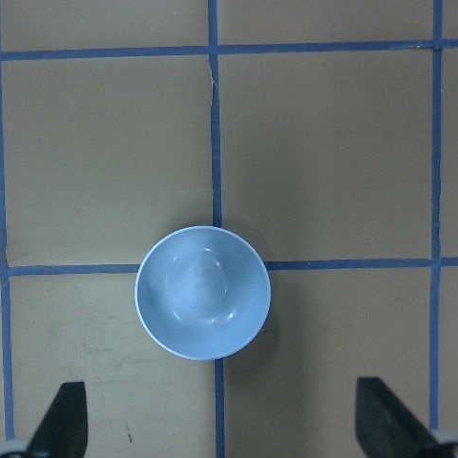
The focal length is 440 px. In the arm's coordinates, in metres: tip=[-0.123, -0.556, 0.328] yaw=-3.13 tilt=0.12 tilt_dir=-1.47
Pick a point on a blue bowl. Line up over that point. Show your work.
Blue bowl: at (203, 283)
Going straight down, the gripper lands at: (201, 284)
Gap right in the image ≈ 0.003 m
Gap up in the image ≈ 0.001 m
Image right, in the arm's axes = (cos(yaw), sin(yaw)) = (cos(-3.13), sin(-3.13)) = (-1.000, -0.012)
Image up, in the arm's axes = (-sin(yaw), cos(yaw)) = (0.012, -1.000)
Move = gap right × image right + gap up × image up = 0.003 × (-1.000, -0.012) + 0.001 × (0.012, -1.000) = (-0.003, -0.001) m
Goal = tip + move = (-0.123, -0.556) + (-0.003, -0.001) = (-0.126, -0.557) m
Distance to move = √((-0.003)² + (-0.001)²) = 0.003 m
Already lined up (within 0.02 m)? 0.003 < 0.02, so yes
